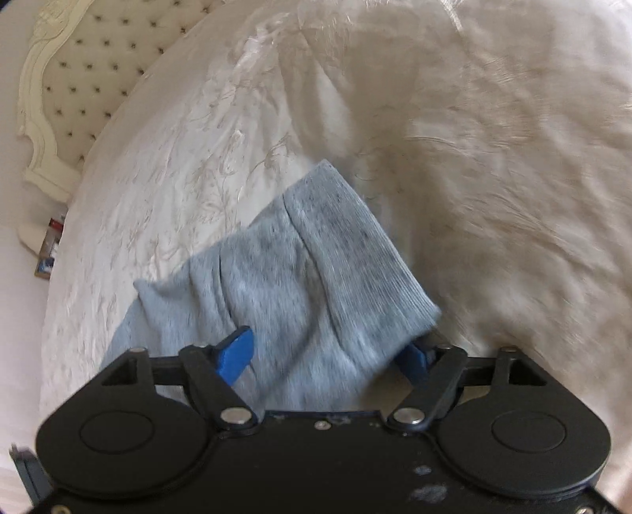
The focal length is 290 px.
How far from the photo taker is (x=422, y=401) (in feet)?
0.20

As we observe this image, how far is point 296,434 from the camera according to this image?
51 mm

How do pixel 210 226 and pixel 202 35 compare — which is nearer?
pixel 210 226

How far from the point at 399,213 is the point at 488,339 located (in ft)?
0.28

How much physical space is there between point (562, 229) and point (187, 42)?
1.29 m

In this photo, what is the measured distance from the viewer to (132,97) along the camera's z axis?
905 millimetres

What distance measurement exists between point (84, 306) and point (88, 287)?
1.69 inches

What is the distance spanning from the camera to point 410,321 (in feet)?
0.39

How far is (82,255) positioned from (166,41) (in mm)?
998

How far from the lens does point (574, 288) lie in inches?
3.75

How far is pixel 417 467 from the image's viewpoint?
42mm

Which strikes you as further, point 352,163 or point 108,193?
point 108,193

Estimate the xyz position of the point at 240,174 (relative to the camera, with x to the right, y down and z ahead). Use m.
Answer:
(-0.081, -0.090, 0.274)

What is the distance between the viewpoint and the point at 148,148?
560 millimetres

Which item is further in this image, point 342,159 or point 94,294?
point 94,294

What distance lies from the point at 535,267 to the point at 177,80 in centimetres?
96.9

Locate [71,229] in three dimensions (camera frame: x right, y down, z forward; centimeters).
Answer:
(-98.4, -14.3, 83.5)

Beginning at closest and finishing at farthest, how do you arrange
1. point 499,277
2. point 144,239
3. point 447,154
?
point 499,277 → point 447,154 → point 144,239

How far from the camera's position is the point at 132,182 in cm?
52.6

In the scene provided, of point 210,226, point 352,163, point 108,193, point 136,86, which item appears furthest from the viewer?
point 136,86

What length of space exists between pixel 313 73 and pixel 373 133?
0.419ft

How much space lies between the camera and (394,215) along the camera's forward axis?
0.547ft

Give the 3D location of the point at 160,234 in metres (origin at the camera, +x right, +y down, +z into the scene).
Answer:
(-0.210, -0.041, 0.341)
